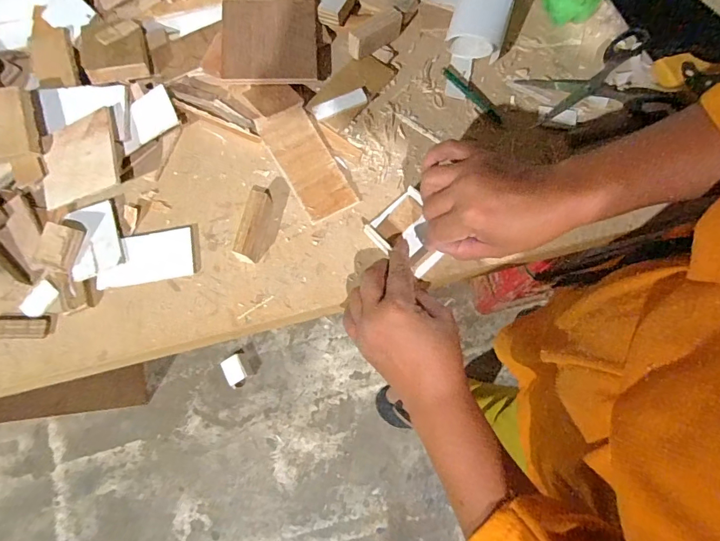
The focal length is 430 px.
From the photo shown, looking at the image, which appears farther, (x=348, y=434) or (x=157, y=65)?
(x=348, y=434)

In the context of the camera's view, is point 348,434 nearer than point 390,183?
No

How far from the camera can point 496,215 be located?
0.323 meters

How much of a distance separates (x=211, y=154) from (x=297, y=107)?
108 millimetres

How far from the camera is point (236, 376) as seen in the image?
3.931 ft

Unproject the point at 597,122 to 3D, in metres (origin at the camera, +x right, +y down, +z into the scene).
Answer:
(0.238, -0.148, 0.428)

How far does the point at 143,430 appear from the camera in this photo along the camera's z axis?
3.977 ft

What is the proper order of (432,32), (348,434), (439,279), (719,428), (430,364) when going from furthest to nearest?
(348,434) → (432,32) → (439,279) → (430,364) → (719,428)

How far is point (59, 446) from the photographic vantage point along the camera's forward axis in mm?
1208

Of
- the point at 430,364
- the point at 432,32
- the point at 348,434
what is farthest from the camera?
the point at 348,434

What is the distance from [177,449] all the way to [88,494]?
26.3cm

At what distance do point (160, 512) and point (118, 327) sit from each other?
1.000 metres

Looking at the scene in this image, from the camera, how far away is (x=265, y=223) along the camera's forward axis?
0.431 metres

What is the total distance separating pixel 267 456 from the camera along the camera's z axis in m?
1.178

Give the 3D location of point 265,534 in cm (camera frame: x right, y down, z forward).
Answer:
(-25.2, 70.2, 113.5)

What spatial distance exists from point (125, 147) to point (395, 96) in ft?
0.958

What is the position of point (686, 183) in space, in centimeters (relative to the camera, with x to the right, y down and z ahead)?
(23.6, -6.3, 30.8)

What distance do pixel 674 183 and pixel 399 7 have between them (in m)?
0.333

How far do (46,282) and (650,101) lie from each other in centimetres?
63.3

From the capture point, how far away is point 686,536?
193 mm

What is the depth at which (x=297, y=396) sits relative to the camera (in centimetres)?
120.2

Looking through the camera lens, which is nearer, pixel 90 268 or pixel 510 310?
pixel 90 268

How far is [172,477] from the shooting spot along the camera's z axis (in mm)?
1186
